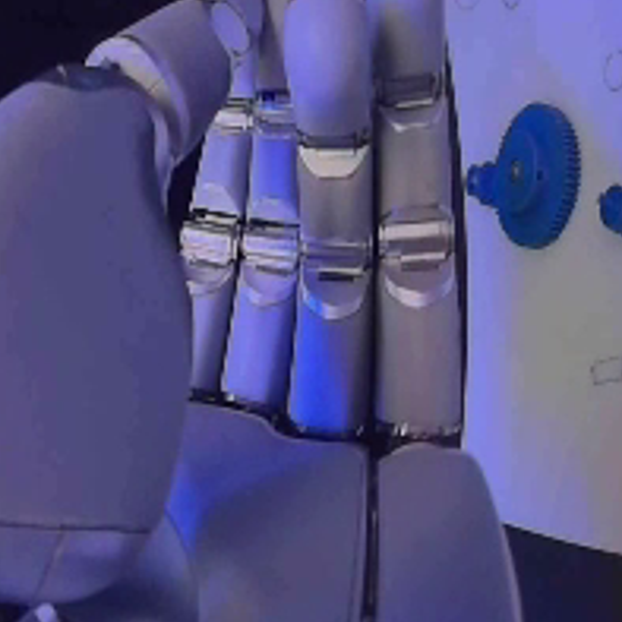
Input: In this picture, how far from the camera is the point at (516, 140)? Roughly is fine.
Output: 23 cm
Input: Between the point at (522, 17) and the point at (462, 162), which is nearer the lens?
Output: the point at (522, 17)
Input: What is the depth value of the point at (506, 269)? Roughly is fine.
Output: 27 cm
Input: what depth is the point at (459, 42) at
Roughly is fine.
Output: 32 cm
Input: What distance separates the point at (468, 333) from the camera? Roughly is fine.
Output: 32 cm
Input: Is distance camera to the point at (500, 358) smaller than 50 cm? (yes/no)
Output: yes
Input: The point at (500, 358) and the point at (506, 269): distance? Roughly is fine.
Output: 4 cm
Input: The point at (459, 42) is how far from the point at (468, 333)? Roughly is fine.
Output: 18 cm
